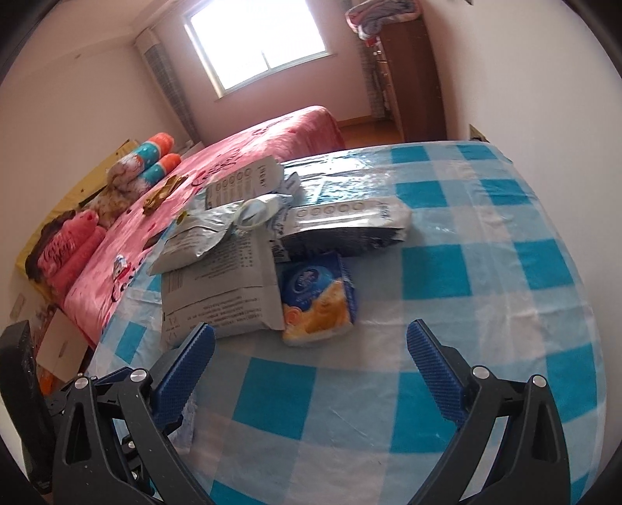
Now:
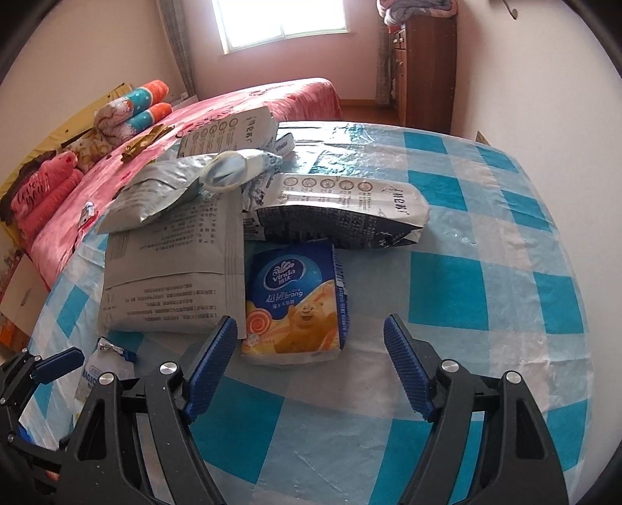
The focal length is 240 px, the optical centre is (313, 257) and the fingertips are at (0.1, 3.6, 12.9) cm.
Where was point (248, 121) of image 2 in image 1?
[259, 170]
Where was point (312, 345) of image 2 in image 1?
[331, 323]
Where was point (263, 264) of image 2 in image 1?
[290, 276]
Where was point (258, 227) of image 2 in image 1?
[283, 251]
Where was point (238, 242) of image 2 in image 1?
[270, 263]
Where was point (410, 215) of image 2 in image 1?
[393, 220]
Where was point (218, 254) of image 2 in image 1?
[257, 273]
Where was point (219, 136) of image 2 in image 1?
[239, 184]
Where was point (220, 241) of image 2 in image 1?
[257, 264]
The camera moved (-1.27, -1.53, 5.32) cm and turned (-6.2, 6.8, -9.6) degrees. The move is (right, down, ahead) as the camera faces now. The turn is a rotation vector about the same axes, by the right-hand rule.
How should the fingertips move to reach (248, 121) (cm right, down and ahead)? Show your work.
Same point in image 1: (259, 170)
Lens distortion: too large to triangulate
Depth ≈ 20.8 cm
Right of the camera ≈ -6.6 cm
Down from the camera ≈ -13.7 cm
From the fingertips = (right, down, depth) - fingertips = (-6.6, -13.7, 20.8) - (0.1, 3.6, 12.9) = (-6.7, -17.3, 7.9) cm
Between the fingers? no
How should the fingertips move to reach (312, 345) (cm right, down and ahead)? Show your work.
Same point in image 1: (331, 323)
Lens distortion: small
Corrected for the turn = (331, 323) rotated by (6.2, -6.8, 9.6) degrees = (294, 296)
Parallax in y = 296 - 345 = -49 px
Pixels from centre = 296 - 257 = 39 px
Depth = (focal length * move down - pixels from centre * move ahead) / parallax = (240 * (-1.53) - 39 * 5.32) / (-49) = (-367.2 - 207.48) / (-49) = -574.68 / (-49) = 11.7 cm
Right of the camera ≈ 0.0 cm
Down from the camera ≈ 4.5 cm
From the fingertips = (right, down, depth) - fingertips = (0.0, 4.5, 11.7) - (0.1, 3.6, 12.9) = (-0.1, 0.9, -1.2) cm
Between the fingers? yes
